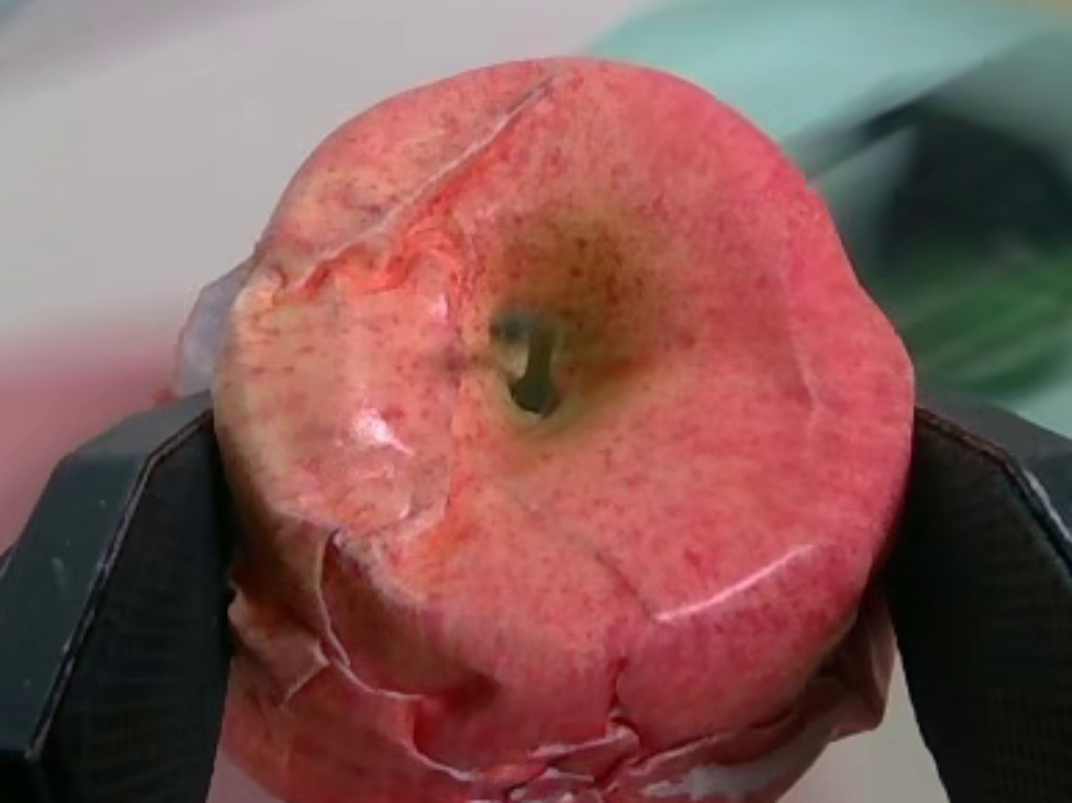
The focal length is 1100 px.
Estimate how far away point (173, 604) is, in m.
0.076
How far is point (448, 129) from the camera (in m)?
0.100
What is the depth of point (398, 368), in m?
0.087
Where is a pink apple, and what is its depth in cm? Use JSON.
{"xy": [565, 384], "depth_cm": 9.7}
